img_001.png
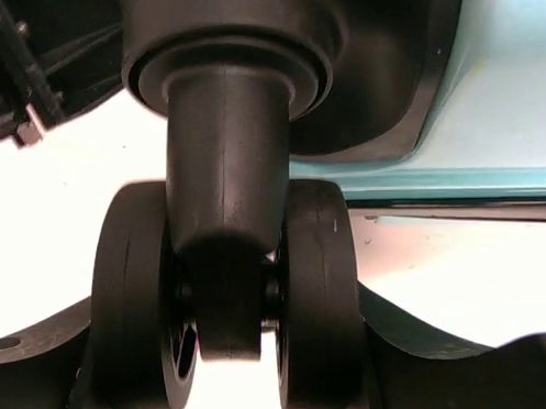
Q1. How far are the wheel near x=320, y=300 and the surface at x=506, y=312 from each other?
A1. around 23.8 centimeters

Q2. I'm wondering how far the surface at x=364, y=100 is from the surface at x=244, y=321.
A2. around 6.1 centimeters

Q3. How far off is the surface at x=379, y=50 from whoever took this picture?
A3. around 9.7 centimeters

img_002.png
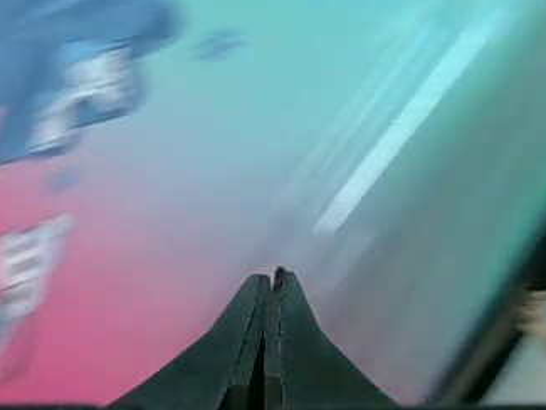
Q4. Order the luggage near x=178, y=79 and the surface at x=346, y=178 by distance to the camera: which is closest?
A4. the surface at x=346, y=178

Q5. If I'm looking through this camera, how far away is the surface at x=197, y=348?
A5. around 10.0 centimeters

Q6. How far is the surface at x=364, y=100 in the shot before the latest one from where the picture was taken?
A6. around 11.0 centimeters

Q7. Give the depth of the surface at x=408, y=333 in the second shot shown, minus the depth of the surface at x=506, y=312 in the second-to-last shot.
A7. -6.8 centimeters

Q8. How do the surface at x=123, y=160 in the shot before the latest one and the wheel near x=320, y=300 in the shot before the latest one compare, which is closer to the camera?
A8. the wheel near x=320, y=300 in the shot before the latest one

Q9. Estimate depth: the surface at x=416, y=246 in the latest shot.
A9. around 19.2 centimeters

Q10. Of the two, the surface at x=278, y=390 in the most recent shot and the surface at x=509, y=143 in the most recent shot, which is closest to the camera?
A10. the surface at x=278, y=390 in the most recent shot

